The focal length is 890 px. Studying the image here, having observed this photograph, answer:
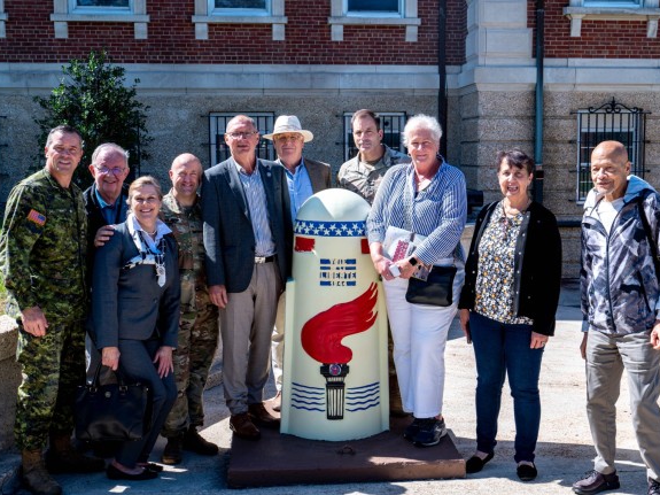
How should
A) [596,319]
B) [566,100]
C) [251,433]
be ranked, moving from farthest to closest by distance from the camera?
[566,100], [251,433], [596,319]

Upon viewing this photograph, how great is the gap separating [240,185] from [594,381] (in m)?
2.49

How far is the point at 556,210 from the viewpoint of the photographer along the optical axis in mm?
14019

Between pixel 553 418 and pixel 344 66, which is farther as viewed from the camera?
pixel 344 66

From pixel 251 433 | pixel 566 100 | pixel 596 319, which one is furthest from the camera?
pixel 566 100

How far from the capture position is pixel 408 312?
559 cm

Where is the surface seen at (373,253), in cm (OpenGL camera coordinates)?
(27, -4, -551)

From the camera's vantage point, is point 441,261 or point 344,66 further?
point 344,66

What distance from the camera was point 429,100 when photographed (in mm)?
14516

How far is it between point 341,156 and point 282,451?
369 inches

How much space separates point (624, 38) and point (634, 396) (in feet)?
34.5

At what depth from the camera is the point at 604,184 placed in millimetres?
4834

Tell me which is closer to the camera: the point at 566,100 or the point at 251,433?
the point at 251,433

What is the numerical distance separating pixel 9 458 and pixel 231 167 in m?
2.24

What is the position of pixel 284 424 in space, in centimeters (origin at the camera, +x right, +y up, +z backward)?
(-30, -117, -588)

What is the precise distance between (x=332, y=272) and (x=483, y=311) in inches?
39.9

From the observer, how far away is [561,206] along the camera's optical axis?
14.0 metres

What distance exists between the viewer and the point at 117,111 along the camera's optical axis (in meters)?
12.9

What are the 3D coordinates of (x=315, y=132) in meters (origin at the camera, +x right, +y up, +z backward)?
(-0.24, 1.85, -14.33)

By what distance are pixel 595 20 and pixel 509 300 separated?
10052 millimetres

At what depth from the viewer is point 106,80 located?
13.0 metres

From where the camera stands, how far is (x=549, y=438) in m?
6.11

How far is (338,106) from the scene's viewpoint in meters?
14.3
